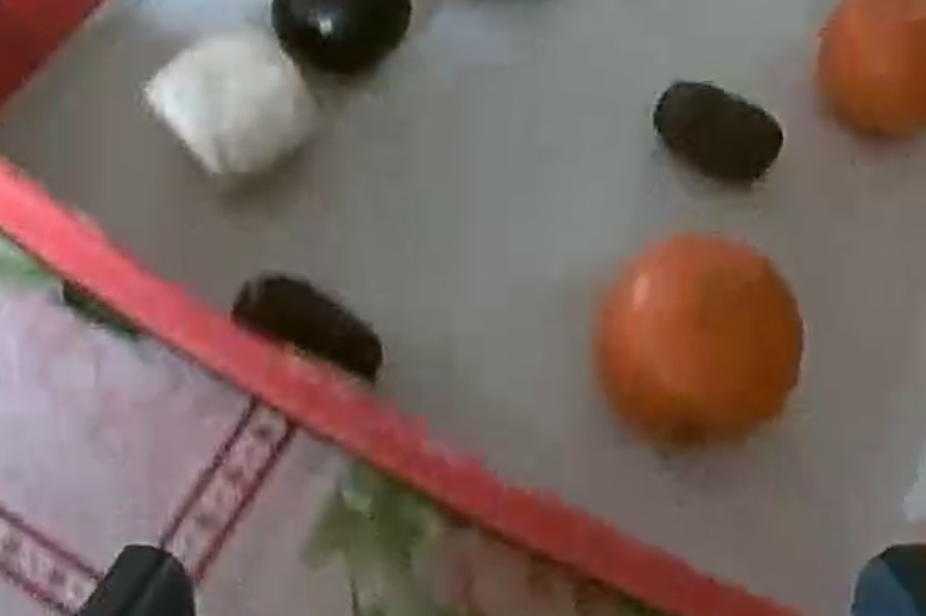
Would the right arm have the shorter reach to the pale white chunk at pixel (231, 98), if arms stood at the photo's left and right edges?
no
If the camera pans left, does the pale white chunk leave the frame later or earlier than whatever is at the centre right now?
later
